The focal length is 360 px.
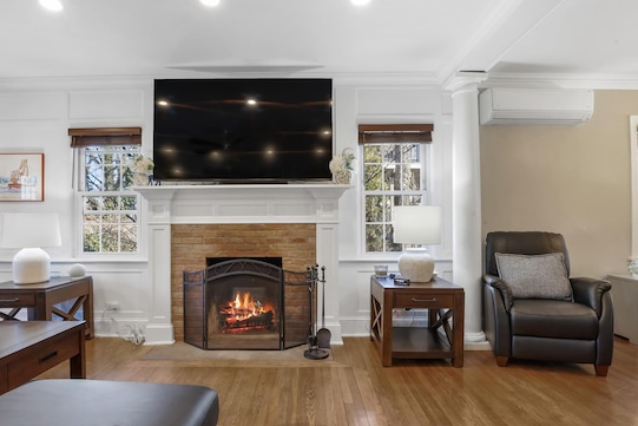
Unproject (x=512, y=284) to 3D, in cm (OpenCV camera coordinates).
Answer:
(162, 61, 306)

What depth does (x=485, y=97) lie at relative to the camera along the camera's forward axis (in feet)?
11.6

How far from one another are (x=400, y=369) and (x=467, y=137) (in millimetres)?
2098

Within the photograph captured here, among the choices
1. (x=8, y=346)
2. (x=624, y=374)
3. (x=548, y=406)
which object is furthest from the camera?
(x=624, y=374)

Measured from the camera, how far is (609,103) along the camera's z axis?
377cm

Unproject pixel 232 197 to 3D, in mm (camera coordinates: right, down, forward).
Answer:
(-814, -141, 3373)

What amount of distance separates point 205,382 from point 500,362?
2.24 meters

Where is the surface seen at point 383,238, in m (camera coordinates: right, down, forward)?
(0.66, 0.27, 3.68)

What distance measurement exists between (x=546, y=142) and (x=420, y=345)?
2.42 metres

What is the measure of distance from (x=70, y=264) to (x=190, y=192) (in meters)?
1.48

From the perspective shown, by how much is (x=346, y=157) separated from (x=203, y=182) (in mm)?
1373

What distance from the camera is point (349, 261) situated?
356 centimetres

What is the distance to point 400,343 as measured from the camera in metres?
3.02

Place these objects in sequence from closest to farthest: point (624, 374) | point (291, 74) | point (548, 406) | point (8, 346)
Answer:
point (8, 346) < point (548, 406) < point (624, 374) < point (291, 74)

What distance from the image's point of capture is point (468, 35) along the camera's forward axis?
114 inches

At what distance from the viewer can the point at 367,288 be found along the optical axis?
357 centimetres

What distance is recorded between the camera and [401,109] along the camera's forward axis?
3.63 meters

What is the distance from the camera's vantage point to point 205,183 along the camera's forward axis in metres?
3.44

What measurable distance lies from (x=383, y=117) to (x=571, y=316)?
229 centimetres

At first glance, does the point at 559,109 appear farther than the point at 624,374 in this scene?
Yes

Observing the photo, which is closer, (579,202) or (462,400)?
(462,400)

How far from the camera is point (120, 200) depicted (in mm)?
3671

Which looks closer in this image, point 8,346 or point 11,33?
point 8,346
